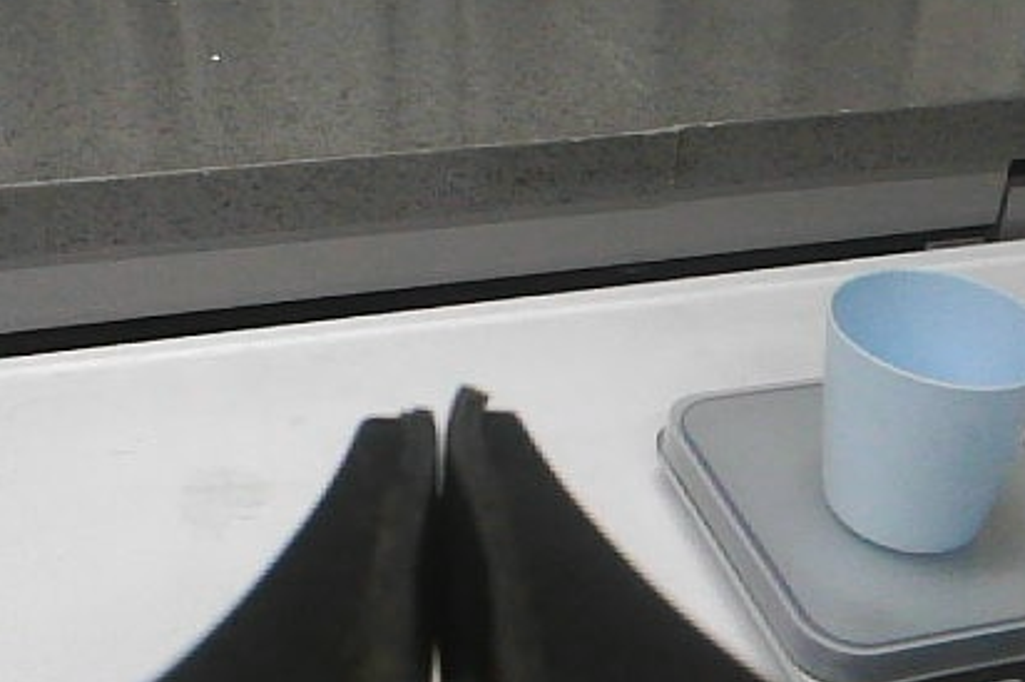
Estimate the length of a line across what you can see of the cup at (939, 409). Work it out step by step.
Physical size ≈ 10.0 cm
Endpoints: (939, 272), (939, 551)
Size in pixels = 551 - 272 = 279 px
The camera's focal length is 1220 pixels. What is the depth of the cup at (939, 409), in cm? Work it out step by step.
Distance = focal length * physical size / size in pixels = 1220 * 10.0 / 279 = 43.7 cm
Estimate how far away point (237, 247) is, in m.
0.628
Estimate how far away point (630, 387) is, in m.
0.600
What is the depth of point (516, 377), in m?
0.609
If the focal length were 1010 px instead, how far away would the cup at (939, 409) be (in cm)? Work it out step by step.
Distance = focal length * physical size / size in pixels = 1010 * 10.0 / 279 = 36.2 cm
